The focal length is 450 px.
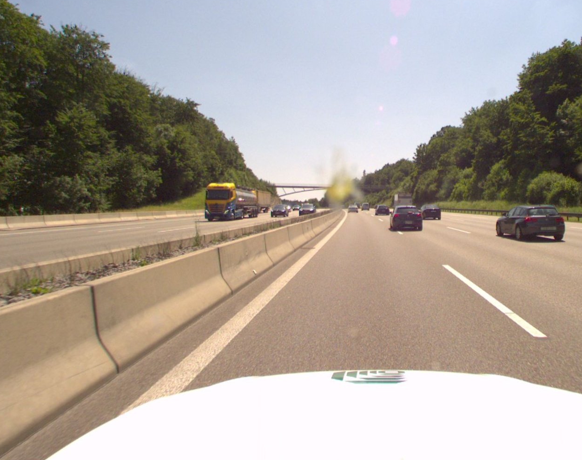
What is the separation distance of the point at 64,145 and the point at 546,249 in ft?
204

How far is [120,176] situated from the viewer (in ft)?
238

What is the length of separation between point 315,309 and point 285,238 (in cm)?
764

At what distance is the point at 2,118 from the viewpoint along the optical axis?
64.4m

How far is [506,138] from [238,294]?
256 feet

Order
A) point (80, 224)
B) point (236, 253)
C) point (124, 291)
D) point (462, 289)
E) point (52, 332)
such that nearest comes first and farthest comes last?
1. point (52, 332)
2. point (124, 291)
3. point (462, 289)
4. point (236, 253)
5. point (80, 224)

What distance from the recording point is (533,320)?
5426mm

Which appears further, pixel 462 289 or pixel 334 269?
pixel 334 269

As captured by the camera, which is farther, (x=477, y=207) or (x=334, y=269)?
(x=477, y=207)

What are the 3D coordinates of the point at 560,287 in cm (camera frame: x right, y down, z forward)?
(480, 102, 743)

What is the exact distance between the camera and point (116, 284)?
4873 mm

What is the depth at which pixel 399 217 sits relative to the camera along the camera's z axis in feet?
77.5

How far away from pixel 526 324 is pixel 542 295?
2059 mm

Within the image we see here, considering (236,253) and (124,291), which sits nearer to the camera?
(124,291)

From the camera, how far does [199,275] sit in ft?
23.0

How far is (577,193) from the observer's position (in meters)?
46.3

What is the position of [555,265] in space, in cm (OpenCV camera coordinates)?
(634, 86, 997)

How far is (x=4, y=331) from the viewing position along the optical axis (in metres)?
3.47

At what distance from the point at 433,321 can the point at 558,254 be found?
857 centimetres

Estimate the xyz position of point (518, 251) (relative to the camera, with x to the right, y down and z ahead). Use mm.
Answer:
(7054, 689, 13035)

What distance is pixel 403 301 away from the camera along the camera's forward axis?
6880 mm

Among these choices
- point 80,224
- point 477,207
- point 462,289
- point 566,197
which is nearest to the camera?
point 462,289

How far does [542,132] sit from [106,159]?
2565 inches
